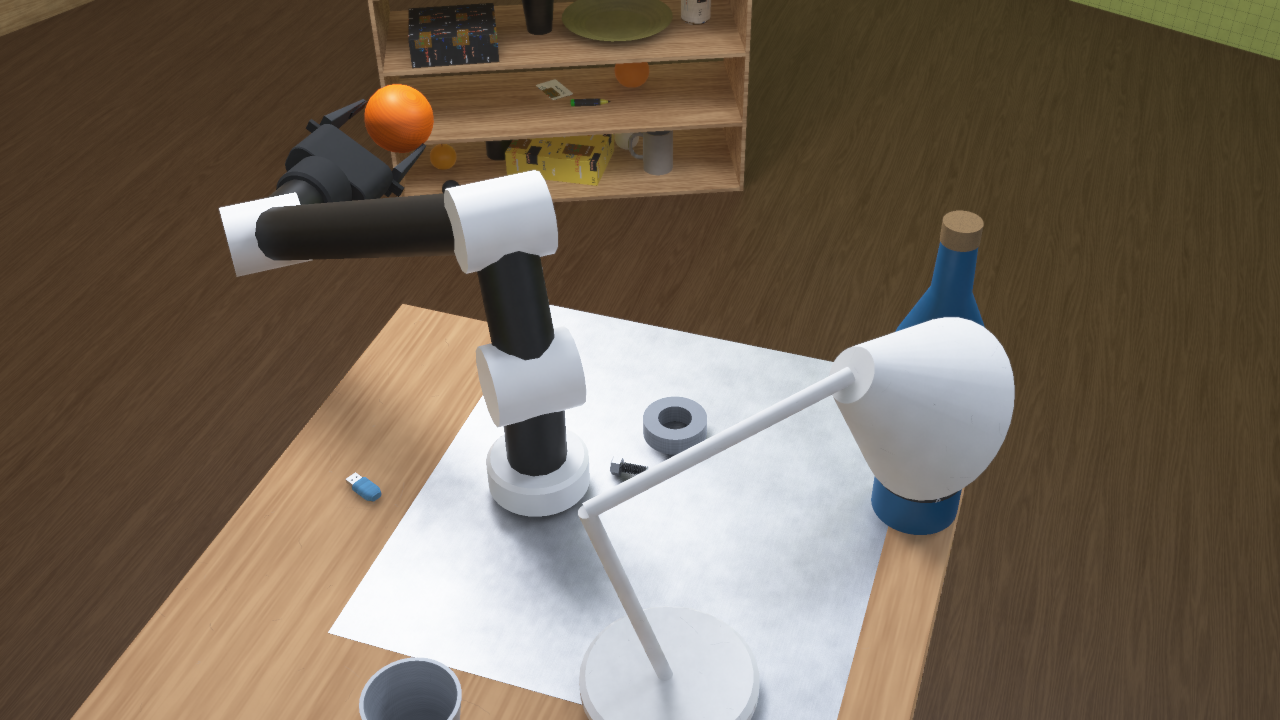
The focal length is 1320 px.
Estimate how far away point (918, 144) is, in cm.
322.3
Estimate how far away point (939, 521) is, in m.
1.141
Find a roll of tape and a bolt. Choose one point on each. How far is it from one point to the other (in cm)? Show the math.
Roll of tape: pixel (670, 413), depth ≈ 125.7 cm
Bolt: pixel (625, 467), depth ≈ 120.1 cm
Difference in the image plane ≈ 6.3 cm
Depth difference = 125.7 − 120.1 = 5.6 cm
Straight-line distance = √(difference in the image plane² + depth difference²) = √(6.3² + 5.6²) = 8.4 cm
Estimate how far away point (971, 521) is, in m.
2.260
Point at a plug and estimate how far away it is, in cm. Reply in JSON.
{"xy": [364, 487], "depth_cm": 118.7}
